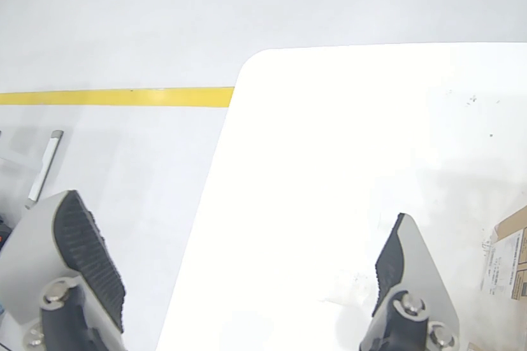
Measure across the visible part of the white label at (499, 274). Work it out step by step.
True size ~ 6.2 cm
Opposite edges: (496, 295), (506, 236)
Size in pixels = sqrt((506 - 496)**2 + (295 - 236)**2) = 60 px
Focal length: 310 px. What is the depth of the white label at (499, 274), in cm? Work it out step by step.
Distance = focal length * true size / size in pixels = 310 * 6.2 / 60 = 32.0 cm
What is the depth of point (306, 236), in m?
0.436
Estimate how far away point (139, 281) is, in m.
1.253
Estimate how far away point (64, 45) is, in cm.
200.7
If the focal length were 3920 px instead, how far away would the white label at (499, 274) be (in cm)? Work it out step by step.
Distance = focal length * true size / size in pixels = 3920 * 6.2 / 60 = 405.1 cm
